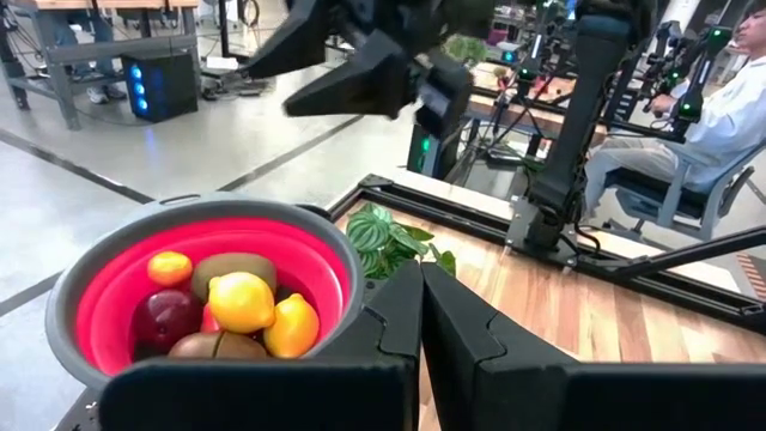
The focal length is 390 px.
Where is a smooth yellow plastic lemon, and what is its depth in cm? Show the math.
Position in the image: (241, 299)
Endpoints: (231, 273), (251, 332)
Size in the image = sqrt((251 - 231)**2 + (332 - 273)**2) = 62 px
Physical size ~ 4.5 cm
Distance = focal length * physical size / size in the image = 390 * 4.5 / 62 = 28.3 cm
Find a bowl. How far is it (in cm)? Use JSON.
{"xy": [198, 226], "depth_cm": 34.0}
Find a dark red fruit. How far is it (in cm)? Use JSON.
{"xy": [169, 313], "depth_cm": 28.0}
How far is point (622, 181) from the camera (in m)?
1.896
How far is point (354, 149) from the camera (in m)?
3.167
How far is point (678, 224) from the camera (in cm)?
165.3
